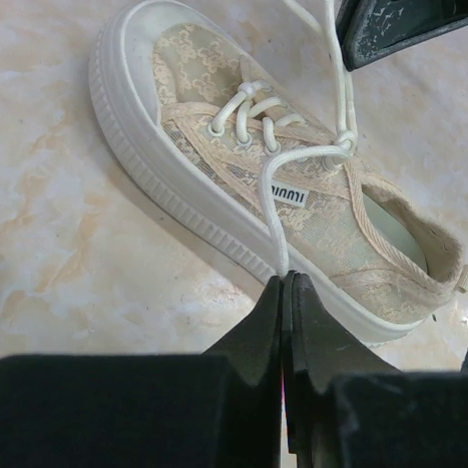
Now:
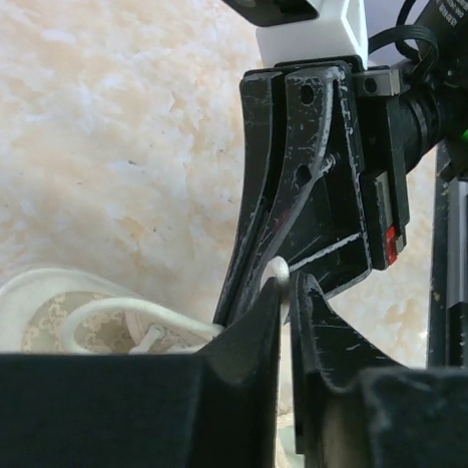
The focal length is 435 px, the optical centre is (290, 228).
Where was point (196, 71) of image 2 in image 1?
out of view
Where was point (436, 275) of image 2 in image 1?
out of view
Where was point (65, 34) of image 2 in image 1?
out of view
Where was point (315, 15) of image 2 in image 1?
out of view
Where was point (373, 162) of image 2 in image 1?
out of view
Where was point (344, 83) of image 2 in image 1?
out of view
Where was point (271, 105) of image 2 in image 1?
out of view
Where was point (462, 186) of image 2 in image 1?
out of view
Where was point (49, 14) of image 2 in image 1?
out of view
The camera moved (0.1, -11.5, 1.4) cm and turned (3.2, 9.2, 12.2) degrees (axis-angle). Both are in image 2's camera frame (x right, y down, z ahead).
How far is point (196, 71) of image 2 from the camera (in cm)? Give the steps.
Same point in image 1: out of view, so can't triangulate
Depth by eye ≈ 42.6 cm
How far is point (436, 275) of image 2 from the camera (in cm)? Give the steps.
Same point in image 1: out of view, so can't triangulate
Depth by eye ≈ 47.6 cm
